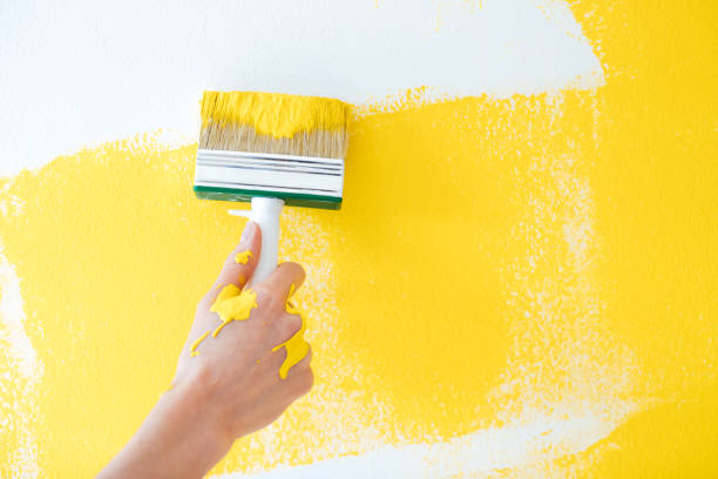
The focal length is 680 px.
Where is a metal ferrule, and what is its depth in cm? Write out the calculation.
Pixel: (269, 177)
Edges: (195, 171), (343, 182)
Apparent span = √((343 - 195)² + (182 - 171)²) = 148 px
Actual span ≈ 10.1 cm
Depth = focal length × actual span / apparent span = 680 × 10.1 / 148 = 46.4 cm
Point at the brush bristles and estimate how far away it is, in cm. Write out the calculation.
Pixel: (271, 142)
Edges: (200, 135), (346, 146)
Apparent span = √((346 - 200)² + (146 - 135)²) = 146 px
Actual span ≈ 10.1 cm
Depth = focal length × actual span / apparent span = 680 × 10.1 / 146 = 47.0 cm
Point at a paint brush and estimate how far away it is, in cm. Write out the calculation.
Pixel: (271, 157)
Edges: (252, 282), (297, 96)
Apparent span = √((297 - 252)² + (282 - 96)²) = 191 px
Actual span ≈ 13.1 cm
Depth = focal length × actual span / apparent span = 680 × 13.1 / 191 = 46.6 cm
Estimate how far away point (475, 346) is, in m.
0.51
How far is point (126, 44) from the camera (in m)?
0.50
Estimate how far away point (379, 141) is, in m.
0.51
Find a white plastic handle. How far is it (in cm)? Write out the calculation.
Pixel: (269, 234)
Edges: (264, 197), (265, 278)
Apparent span = √((265 - 264)² + (278 - 197)²) = 81 px
Actual span ≈ 5.5 cm
Depth = focal length × actual span / apparent span = 680 × 5.5 / 81 = 46.2 cm
